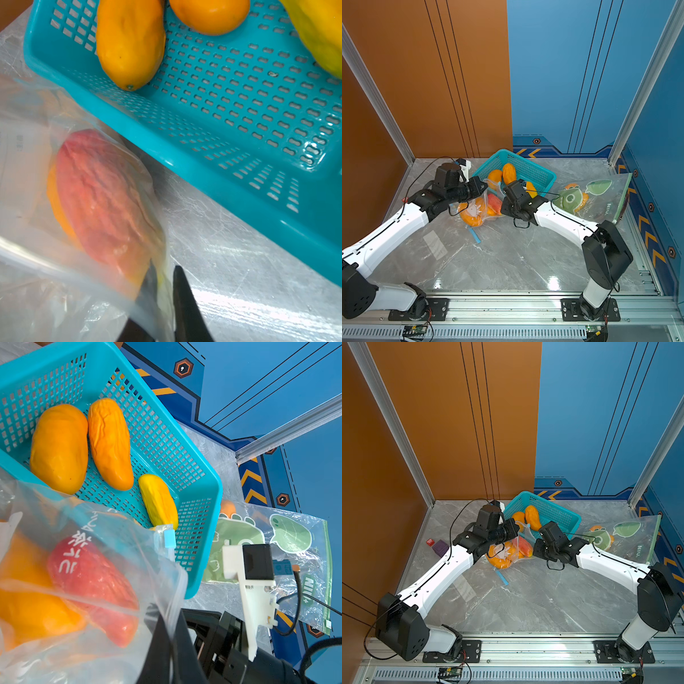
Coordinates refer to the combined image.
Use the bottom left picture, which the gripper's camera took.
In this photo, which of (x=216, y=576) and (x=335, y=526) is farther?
(x=335, y=526)

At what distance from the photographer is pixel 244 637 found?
17.3 cm

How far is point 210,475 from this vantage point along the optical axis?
16.63 inches

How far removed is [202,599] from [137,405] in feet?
1.368

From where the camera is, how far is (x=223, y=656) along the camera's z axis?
0.167 m

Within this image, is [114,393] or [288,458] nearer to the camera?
[114,393]

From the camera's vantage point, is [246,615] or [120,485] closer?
[246,615]

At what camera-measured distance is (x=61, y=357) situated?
0.248 meters

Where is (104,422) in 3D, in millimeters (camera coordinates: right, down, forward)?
(-109, -139, 314)

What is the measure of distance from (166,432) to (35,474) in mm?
237

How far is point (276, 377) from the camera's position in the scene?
19.12 inches

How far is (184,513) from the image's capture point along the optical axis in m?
0.435

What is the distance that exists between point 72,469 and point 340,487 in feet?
2.372

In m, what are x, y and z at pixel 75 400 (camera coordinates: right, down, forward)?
(-0.169, -0.185, 0.334)

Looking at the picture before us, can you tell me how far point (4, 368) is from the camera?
0.200 meters

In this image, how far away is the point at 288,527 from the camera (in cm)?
46.9

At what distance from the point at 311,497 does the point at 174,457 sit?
0.514 m
